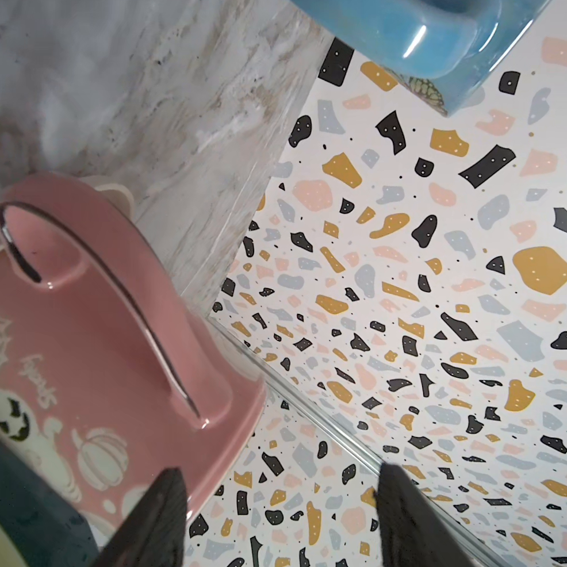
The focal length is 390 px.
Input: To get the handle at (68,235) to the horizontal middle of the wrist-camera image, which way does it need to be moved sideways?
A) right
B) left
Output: A
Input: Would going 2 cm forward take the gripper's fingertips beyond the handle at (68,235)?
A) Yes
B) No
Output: B
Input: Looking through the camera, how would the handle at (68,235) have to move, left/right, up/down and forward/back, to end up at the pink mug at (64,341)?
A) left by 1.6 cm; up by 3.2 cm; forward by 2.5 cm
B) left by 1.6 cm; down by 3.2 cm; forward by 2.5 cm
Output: B
